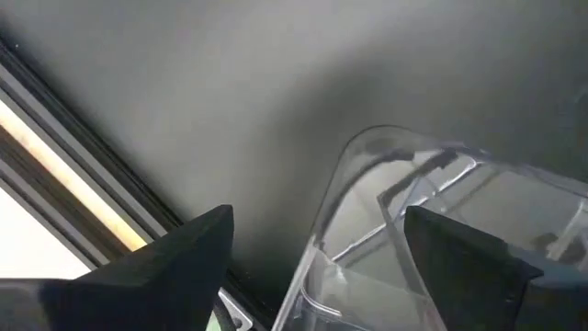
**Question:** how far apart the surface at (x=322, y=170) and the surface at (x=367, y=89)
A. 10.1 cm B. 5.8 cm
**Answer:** B

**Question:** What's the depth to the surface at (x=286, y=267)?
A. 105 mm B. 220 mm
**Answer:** B

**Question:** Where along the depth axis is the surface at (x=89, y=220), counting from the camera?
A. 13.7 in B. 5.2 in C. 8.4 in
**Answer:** C

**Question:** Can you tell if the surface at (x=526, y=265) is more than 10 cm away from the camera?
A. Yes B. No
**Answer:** B

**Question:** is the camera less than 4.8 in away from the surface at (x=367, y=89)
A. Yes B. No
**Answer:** B

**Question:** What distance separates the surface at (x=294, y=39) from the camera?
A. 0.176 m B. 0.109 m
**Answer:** A

